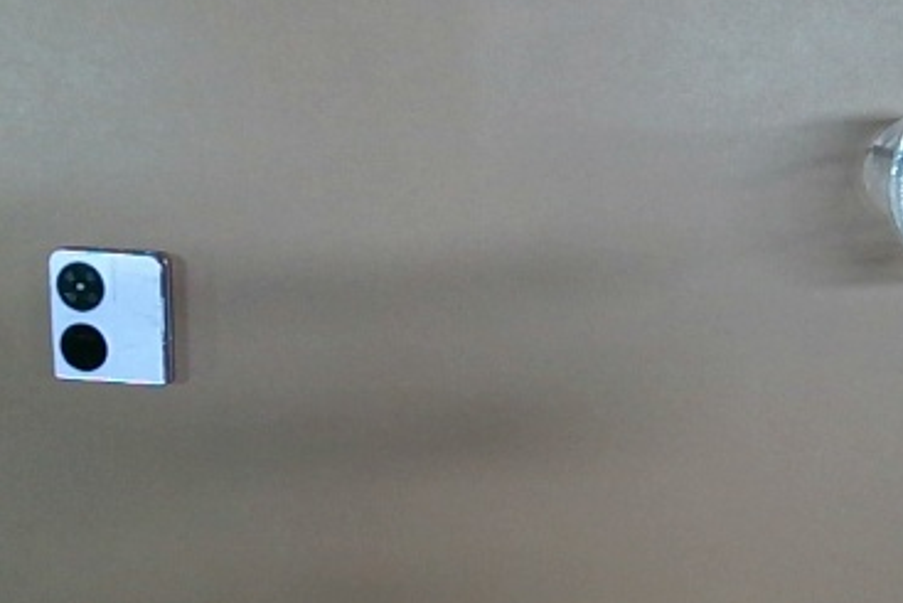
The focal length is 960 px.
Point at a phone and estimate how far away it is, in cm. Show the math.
Pixel: (109, 291)
Edges: (110, 249), (110, 382)
Size in the image = 382 - 249 = 133 px
Real size ~ 8.6 cm
Distance from the camera = focal length * real size / size in the image = 960 * 8.6 / 133 = 62.1 cm
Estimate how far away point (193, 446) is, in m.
0.64
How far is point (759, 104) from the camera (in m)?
0.57
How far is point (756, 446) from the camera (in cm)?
61.6
